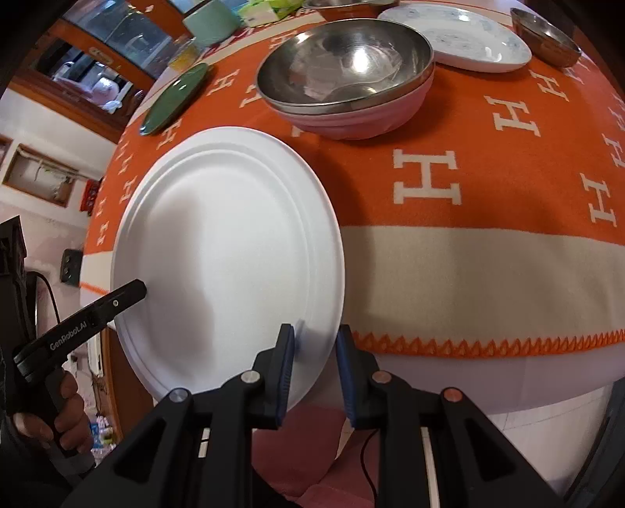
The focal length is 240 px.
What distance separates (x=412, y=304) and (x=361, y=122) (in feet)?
0.355

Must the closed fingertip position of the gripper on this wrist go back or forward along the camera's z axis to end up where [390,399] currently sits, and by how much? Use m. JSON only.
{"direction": "back", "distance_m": 0.065}

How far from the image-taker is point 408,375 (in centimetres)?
12.4

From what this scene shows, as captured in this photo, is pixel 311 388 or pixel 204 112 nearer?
pixel 311 388

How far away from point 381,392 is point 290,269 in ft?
0.291

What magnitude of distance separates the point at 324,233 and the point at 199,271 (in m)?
0.104

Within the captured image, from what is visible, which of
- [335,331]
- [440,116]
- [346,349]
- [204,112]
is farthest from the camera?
[204,112]

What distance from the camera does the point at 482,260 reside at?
0.118 m

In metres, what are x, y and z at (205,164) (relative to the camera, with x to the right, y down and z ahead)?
(-0.085, -0.083, 0.161)

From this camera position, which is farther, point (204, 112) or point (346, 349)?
point (204, 112)

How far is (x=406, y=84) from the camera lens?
0.286ft

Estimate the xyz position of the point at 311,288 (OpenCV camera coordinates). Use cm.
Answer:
(-0.1, 1.0, 12.3)

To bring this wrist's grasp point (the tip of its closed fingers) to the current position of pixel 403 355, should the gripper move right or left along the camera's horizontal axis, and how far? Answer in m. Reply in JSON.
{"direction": "right", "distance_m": 0.052}

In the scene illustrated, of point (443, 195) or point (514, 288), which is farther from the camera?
point (443, 195)

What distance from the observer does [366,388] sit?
0.074 meters

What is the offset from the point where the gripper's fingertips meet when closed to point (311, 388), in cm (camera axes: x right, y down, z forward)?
(-0.2, 4.3, 1.6)

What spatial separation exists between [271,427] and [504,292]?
141 millimetres

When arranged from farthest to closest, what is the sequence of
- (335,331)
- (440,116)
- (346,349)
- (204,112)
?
(204,112)
(440,116)
(335,331)
(346,349)

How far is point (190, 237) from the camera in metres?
0.172

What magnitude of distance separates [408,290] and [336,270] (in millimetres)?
48

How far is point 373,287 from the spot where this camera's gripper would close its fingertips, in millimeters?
45

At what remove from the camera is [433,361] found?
0.120 m

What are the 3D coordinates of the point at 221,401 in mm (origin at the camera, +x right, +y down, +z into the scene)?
(-29, 42, 63)

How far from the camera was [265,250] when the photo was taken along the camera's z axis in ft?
0.487

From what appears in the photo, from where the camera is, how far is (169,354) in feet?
0.541

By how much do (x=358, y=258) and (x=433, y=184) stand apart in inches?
2.79

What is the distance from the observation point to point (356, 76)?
0.136 metres
